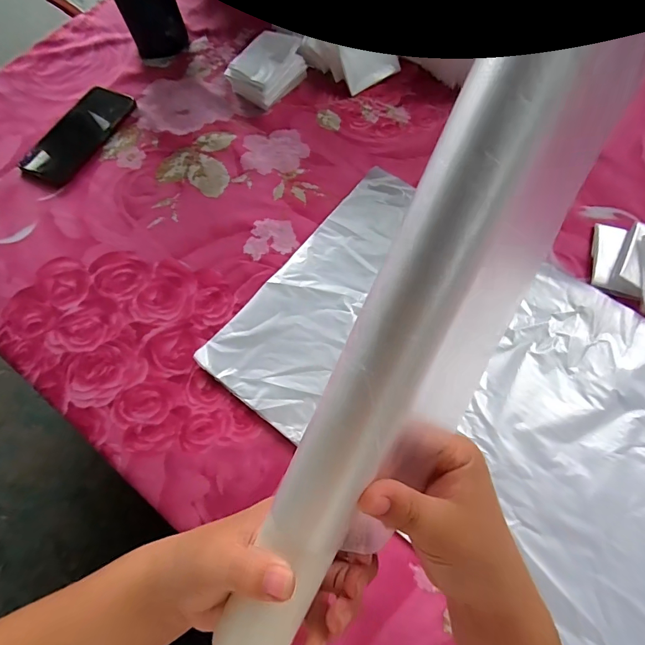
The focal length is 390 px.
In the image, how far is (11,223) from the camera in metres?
0.475

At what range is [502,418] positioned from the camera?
36.0 centimetres

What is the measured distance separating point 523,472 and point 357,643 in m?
0.195

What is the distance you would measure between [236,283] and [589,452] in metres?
0.375

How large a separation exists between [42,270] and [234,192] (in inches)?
9.39

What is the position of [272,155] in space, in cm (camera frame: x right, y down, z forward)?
(-6.4, -21.2, 49.5)

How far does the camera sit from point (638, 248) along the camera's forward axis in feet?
1.322

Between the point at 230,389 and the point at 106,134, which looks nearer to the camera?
the point at 230,389

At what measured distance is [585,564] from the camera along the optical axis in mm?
314

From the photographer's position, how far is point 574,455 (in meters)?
0.345

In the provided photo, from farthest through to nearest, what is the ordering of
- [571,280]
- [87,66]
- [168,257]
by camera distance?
[87,66], [168,257], [571,280]

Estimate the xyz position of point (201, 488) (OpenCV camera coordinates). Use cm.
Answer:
(-11.0, 15.1, 35.6)

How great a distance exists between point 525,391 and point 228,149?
0.445 meters

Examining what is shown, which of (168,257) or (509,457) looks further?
(168,257)

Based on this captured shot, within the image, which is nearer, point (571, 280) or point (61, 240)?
point (571, 280)

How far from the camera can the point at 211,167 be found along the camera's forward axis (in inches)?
19.46

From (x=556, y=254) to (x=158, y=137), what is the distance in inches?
19.97

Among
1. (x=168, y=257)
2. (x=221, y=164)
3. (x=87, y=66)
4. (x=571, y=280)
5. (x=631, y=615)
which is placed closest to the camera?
(x=631, y=615)

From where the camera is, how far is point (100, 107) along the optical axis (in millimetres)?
524

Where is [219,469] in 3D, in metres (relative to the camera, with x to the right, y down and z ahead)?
(-0.095, 0.135, 0.359)

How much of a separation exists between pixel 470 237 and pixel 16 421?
3.982 feet

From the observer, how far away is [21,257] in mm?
460

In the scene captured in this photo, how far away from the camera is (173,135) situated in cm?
51.6
